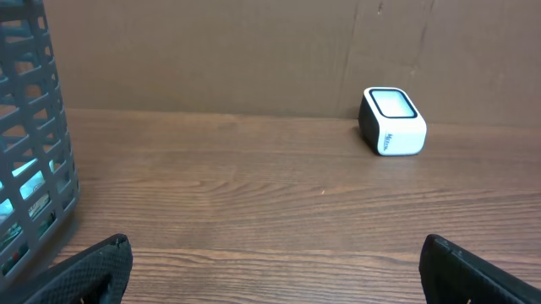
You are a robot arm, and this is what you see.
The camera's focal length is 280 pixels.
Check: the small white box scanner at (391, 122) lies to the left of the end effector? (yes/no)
No.
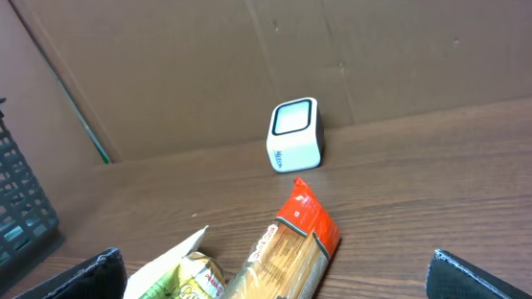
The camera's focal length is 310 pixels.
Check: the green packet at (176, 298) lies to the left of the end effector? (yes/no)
Yes.
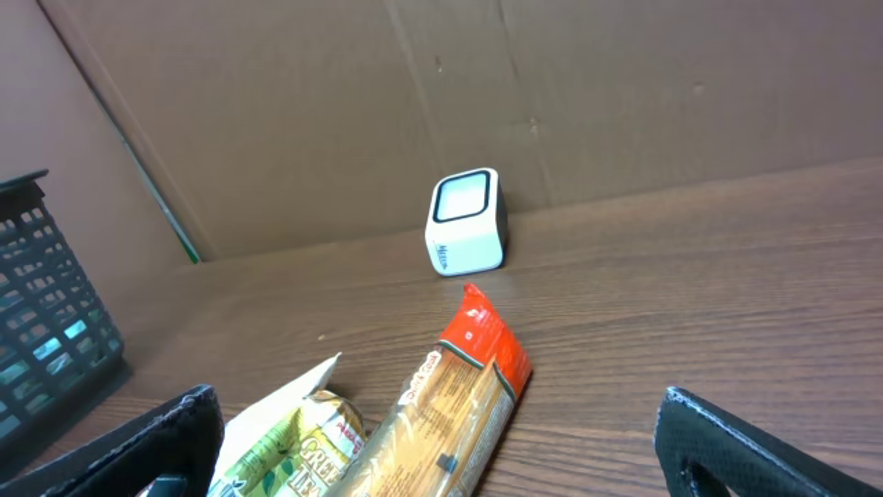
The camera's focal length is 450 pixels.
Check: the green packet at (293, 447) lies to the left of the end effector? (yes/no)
Yes.
